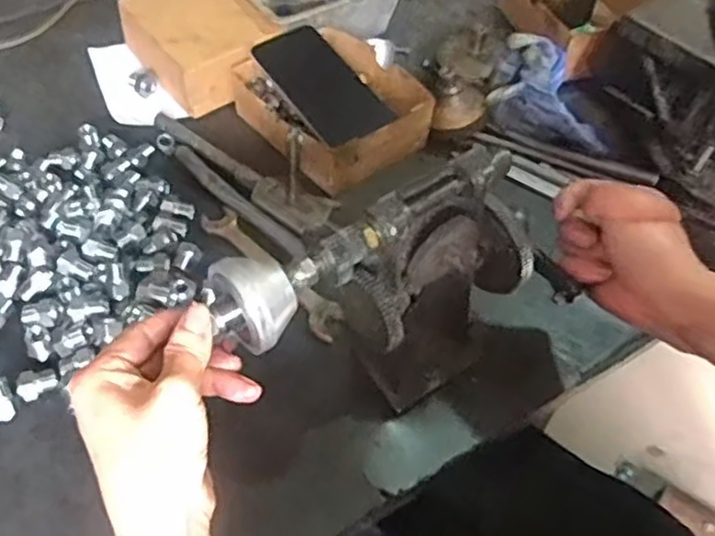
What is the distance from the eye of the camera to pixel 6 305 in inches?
20.68

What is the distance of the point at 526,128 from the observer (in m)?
0.707

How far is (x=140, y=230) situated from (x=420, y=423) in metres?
0.276

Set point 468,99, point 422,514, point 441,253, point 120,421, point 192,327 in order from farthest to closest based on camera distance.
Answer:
1. point 468,99
2. point 422,514
3. point 441,253
4. point 192,327
5. point 120,421

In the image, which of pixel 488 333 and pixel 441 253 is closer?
pixel 441 253

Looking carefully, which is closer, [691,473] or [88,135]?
[88,135]

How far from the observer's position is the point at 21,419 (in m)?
0.491

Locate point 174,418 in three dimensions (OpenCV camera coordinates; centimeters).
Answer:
(-8.6, 6.9, 31.6)

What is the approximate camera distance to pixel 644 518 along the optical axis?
24.73 inches

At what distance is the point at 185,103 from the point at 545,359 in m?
0.433

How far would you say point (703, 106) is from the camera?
25.80 inches

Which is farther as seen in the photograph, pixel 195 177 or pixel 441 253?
pixel 195 177

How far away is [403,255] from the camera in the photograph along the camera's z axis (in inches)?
17.54

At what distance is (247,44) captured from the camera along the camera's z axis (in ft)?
2.353

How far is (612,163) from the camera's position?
0.690 meters

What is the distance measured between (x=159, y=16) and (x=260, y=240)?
0.309 metres

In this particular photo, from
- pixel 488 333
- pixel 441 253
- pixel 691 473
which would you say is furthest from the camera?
pixel 691 473

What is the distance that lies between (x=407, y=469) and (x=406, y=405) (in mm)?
48

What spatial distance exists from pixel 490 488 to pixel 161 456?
40.0 cm

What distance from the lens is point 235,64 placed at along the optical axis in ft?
2.320

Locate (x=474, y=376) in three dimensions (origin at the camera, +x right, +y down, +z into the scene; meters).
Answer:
(0.081, 0.081, 0.551)

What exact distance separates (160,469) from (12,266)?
0.307m

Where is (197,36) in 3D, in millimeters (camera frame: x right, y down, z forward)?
(-171, -244, 723)
